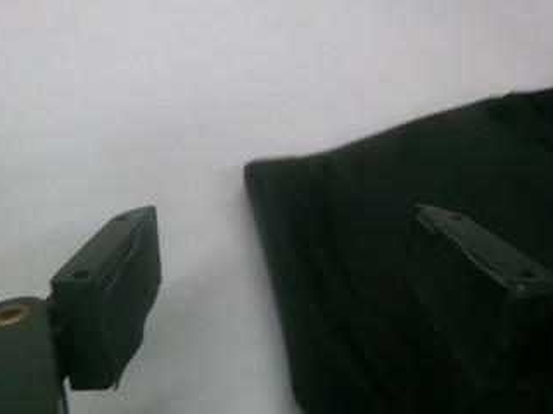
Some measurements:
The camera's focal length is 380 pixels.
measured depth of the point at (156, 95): 17 centimeters
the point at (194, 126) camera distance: 17 centimeters
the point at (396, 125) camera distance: 20 centimeters
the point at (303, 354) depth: 12 centimeters
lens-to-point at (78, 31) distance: 18 centimeters
